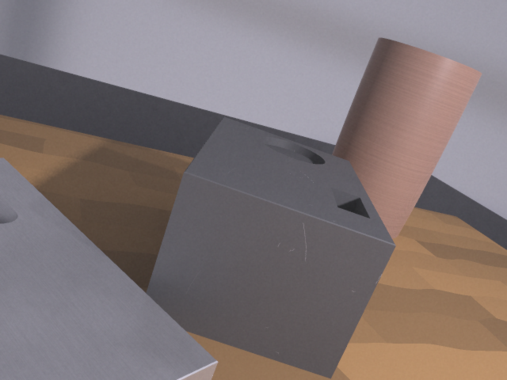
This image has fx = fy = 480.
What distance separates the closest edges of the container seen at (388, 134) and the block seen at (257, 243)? About 0.093 metres.
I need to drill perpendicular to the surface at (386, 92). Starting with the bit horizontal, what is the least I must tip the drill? About 0°.
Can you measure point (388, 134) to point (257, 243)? About 0.260 metres.
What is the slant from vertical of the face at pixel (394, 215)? About 3°.
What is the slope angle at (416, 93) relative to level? About 90°.
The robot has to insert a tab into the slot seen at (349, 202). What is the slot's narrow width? About 0.018 metres.
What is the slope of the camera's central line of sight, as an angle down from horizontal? About 18°.
